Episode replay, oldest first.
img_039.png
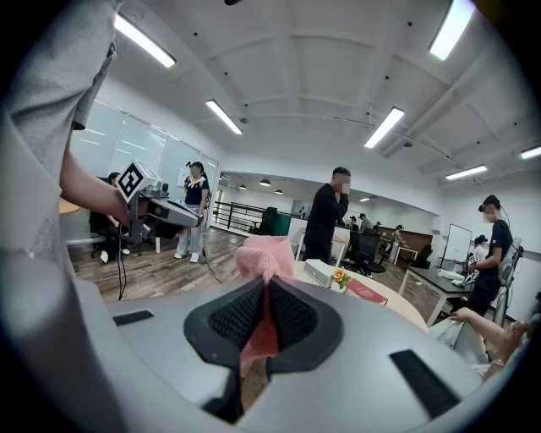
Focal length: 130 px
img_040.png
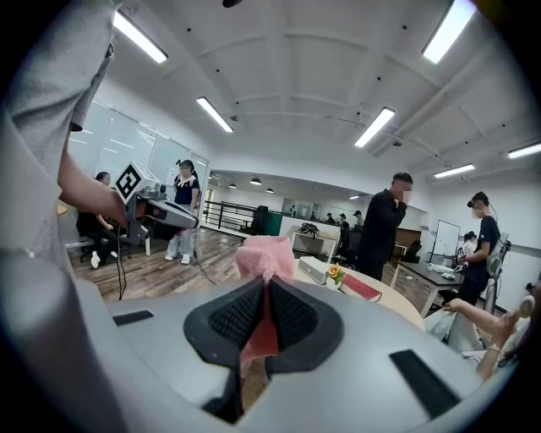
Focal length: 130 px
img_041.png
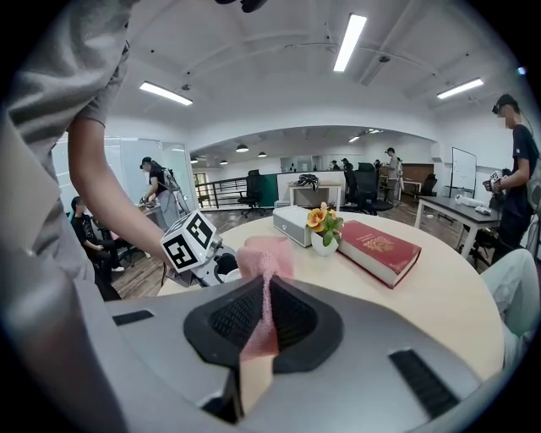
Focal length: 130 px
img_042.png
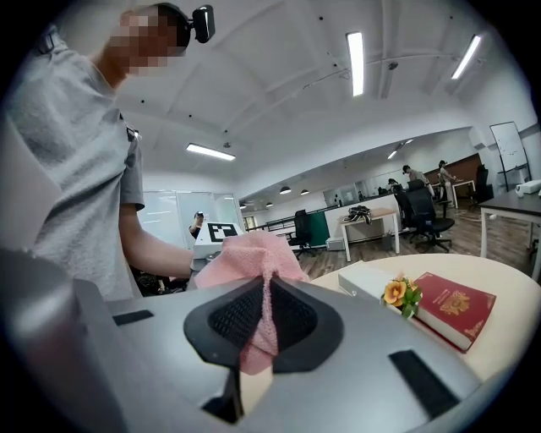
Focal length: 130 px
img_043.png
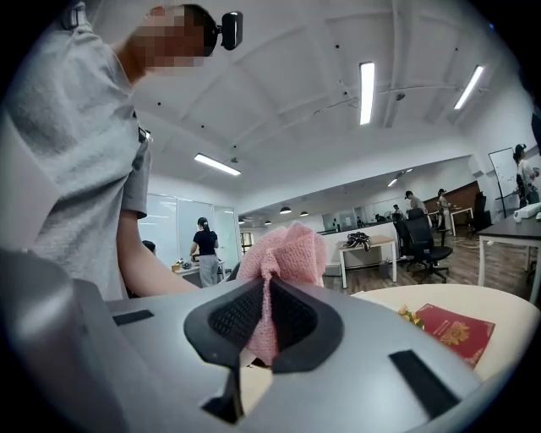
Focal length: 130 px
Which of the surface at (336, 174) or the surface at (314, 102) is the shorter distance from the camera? surface at (314, 102)
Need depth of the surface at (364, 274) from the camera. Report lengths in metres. 2.19
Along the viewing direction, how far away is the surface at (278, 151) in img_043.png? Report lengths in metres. 3.76
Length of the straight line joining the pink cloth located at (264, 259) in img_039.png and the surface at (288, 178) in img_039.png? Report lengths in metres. 3.94
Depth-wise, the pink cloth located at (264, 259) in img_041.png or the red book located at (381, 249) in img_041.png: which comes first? pink cloth
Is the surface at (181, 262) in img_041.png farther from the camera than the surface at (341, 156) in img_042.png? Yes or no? no
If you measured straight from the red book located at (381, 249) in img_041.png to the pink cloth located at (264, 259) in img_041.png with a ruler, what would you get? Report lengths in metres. 0.34
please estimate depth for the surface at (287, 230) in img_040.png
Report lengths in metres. 3.68
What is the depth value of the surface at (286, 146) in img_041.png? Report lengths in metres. 5.17
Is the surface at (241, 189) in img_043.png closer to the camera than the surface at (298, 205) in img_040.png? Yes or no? yes
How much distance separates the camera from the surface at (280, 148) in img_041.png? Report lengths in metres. 5.22
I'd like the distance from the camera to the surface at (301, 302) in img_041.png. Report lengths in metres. 0.07
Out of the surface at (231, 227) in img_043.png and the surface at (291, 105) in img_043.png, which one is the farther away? surface at (231, 227) in img_043.png
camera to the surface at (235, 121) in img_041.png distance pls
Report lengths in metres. 3.01
